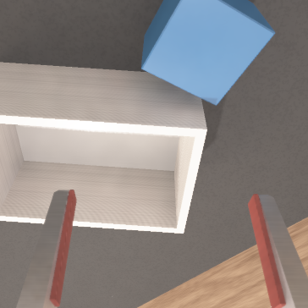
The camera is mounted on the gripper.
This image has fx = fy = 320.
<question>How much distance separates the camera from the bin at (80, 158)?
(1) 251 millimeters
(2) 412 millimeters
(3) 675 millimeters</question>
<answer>1</answer>
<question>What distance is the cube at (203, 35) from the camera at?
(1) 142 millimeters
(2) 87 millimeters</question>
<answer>1</answer>
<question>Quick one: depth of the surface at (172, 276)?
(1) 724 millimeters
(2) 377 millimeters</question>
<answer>2</answer>
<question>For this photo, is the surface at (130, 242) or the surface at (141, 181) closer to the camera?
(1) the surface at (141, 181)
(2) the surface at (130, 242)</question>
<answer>1</answer>
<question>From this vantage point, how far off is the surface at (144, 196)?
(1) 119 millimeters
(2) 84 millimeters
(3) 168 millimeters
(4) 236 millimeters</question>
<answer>4</answer>
